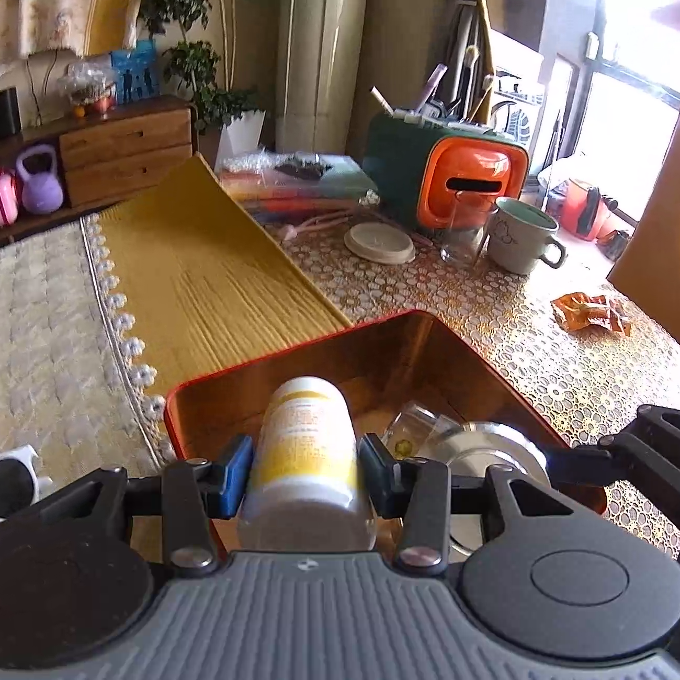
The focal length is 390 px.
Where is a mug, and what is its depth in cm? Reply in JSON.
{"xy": [525, 235], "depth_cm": 39.0}
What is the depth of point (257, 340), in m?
0.314
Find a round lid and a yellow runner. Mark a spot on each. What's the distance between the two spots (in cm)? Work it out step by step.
Round lid: at (377, 242), depth ≈ 43.6 cm
Yellow runner: at (205, 278), depth ≈ 37.2 cm
Gap in the image plane ≈ 18.8 cm
Depth gap = 43.6 - 37.2 = 6.4 cm
Total distance = √(gap in the image plane² + depth gap²) = √(18.8² + 6.4²) = 19.9 cm
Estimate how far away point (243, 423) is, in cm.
23.9
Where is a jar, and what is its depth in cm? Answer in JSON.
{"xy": [488, 455], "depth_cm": 14.5}
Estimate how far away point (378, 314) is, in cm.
35.5
